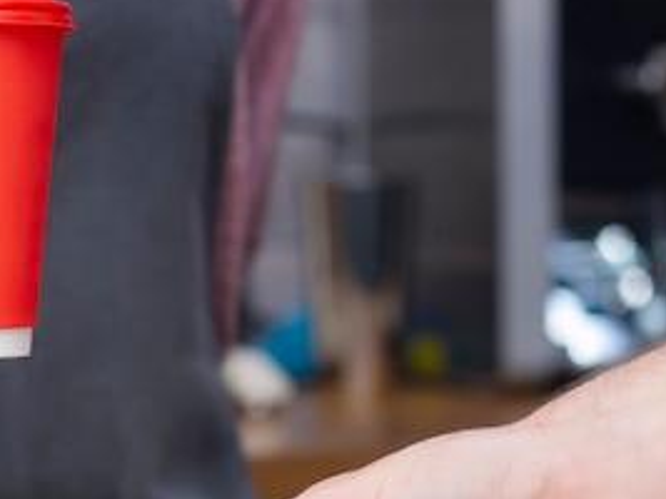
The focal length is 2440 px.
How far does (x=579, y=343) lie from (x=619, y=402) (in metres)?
1.59

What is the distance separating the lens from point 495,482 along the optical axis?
0.93 metres

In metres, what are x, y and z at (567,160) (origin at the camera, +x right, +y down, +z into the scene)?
(0.24, -0.09, 2.50)

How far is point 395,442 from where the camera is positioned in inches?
80.0

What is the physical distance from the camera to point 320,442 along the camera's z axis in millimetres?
2020

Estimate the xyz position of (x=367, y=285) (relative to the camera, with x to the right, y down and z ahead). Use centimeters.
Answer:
(4, 4, 259)

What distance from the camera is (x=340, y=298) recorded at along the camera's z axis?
2.61m

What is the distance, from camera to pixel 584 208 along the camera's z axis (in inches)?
99.5

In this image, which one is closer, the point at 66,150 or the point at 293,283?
the point at 66,150

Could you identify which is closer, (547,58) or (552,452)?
(552,452)

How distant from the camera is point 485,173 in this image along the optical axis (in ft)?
8.37

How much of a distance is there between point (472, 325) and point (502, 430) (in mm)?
1651

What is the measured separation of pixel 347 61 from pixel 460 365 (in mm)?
482

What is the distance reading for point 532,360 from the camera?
2.50 metres

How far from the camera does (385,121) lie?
113 inches

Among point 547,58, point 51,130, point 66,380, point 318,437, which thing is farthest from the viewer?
point 547,58

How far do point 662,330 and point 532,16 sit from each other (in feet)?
1.15

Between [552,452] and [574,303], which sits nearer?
[552,452]

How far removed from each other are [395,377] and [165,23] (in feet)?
4.16

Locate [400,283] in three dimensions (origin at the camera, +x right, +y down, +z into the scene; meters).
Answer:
(0.07, 0.04, 2.62)

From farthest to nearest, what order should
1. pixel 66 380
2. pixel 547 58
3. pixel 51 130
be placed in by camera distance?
pixel 547 58 → pixel 66 380 → pixel 51 130

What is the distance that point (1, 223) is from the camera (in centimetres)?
86

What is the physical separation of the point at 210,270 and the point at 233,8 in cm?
17
